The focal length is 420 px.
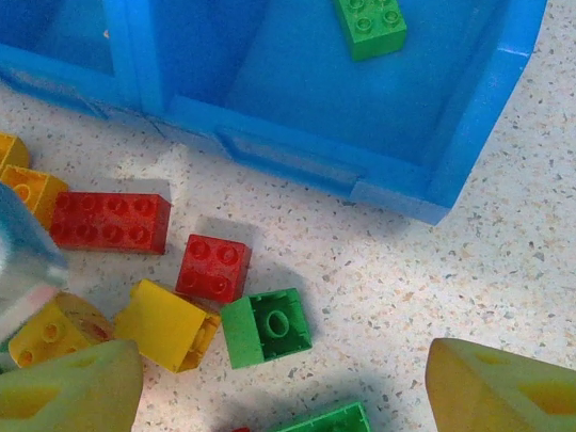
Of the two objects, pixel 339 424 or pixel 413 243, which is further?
pixel 413 243

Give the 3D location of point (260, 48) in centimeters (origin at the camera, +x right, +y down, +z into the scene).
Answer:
(-1.8, -10.8, 26.6)

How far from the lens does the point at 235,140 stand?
19.9cm

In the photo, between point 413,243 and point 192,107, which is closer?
point 192,107

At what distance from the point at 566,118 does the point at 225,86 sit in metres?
0.197

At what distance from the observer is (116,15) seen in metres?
0.172

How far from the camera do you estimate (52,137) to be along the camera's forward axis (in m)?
0.273

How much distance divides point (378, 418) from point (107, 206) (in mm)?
181

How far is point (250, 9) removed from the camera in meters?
0.250

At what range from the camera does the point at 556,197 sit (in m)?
0.225

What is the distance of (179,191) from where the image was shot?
0.252 m

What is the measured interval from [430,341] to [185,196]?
15.8 centimetres

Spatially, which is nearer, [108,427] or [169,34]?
[108,427]

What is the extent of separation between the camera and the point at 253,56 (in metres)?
0.265

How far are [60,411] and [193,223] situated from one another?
0.186 m

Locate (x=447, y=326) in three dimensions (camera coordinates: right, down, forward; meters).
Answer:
(0.081, 0.056, 0.215)

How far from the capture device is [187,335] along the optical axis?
7.75 inches
